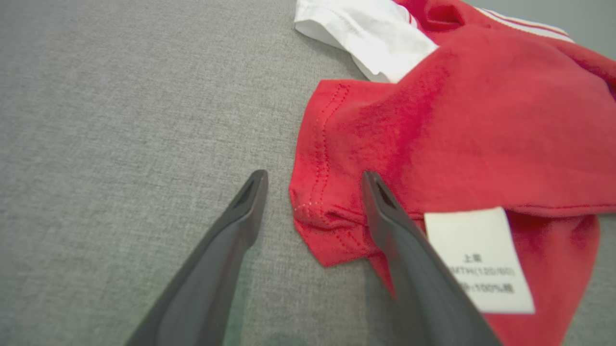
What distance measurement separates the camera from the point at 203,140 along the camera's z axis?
0.12m

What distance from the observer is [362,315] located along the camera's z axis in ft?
0.29

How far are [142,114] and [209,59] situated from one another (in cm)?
5.9

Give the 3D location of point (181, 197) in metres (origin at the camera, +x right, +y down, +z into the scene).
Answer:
(-0.056, 0.015, 0.101)

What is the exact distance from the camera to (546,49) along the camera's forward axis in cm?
10.5

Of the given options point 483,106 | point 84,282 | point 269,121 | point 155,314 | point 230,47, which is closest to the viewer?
point 155,314

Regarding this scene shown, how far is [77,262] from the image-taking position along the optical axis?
0.08m

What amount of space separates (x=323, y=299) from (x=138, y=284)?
2.73 inches

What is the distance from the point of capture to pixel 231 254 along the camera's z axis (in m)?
0.07

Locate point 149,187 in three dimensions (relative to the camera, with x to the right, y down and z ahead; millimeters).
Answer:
(-71, 11, 101)

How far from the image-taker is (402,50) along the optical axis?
0.15m

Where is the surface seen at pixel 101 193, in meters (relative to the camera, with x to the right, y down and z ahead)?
(-0.089, 0.013, 0.096)

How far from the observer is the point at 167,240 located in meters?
0.09

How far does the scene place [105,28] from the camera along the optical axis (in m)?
0.16

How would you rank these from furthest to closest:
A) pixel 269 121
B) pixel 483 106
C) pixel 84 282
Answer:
pixel 269 121 → pixel 483 106 → pixel 84 282

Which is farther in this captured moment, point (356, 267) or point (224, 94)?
point (224, 94)

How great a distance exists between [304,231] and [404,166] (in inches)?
2.05

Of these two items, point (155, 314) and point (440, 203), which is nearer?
point (155, 314)

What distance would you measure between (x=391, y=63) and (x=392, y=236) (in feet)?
0.39

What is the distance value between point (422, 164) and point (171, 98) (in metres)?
0.14

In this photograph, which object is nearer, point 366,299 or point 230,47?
point 366,299

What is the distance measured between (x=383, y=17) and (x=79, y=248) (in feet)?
0.67

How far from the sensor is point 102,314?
0.249ft
